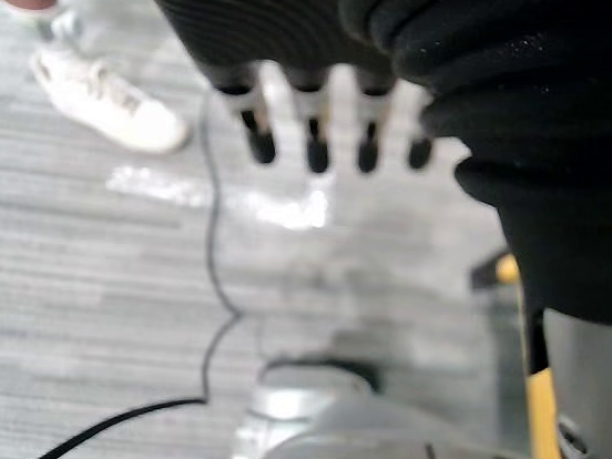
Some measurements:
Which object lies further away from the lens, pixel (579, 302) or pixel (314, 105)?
Pixel (314, 105), I'd say.
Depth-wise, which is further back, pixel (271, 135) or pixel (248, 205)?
Pixel (248, 205) is further away.
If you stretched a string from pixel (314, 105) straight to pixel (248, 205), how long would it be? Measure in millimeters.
Around 496 millimetres.
